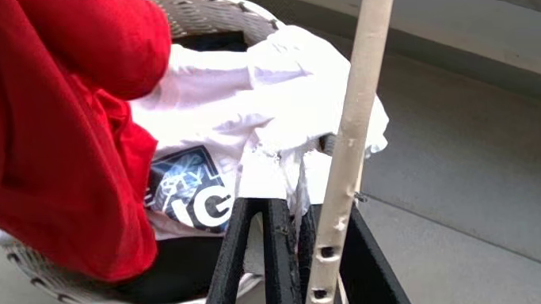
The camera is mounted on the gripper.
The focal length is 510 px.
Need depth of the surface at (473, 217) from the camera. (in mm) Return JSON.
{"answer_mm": 783}
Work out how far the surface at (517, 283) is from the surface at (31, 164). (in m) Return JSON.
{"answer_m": 0.685}
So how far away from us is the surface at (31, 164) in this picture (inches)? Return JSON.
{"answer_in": 13.6}
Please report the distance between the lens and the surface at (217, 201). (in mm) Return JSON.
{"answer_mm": 503}
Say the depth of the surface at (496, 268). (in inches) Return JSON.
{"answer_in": 30.0}
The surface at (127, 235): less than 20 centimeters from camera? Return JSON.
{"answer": false}
